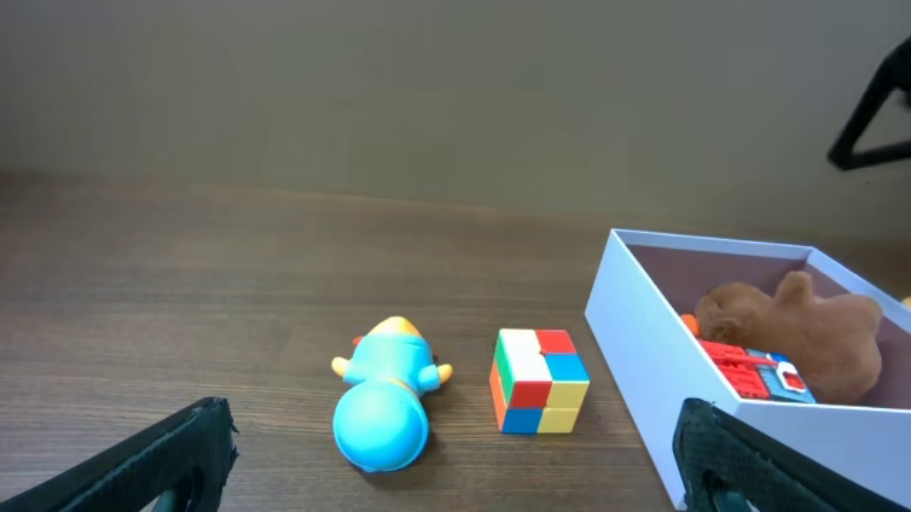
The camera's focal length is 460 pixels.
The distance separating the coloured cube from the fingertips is 7.7 inches.
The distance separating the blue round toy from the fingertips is 6.6 inches.
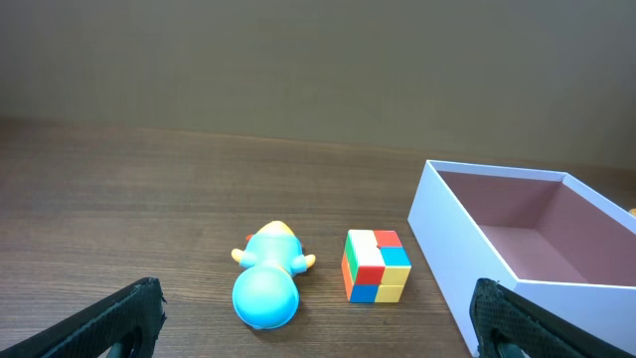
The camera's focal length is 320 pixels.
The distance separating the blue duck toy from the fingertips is 6.6 inches.
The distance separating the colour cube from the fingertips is 7.8 inches.
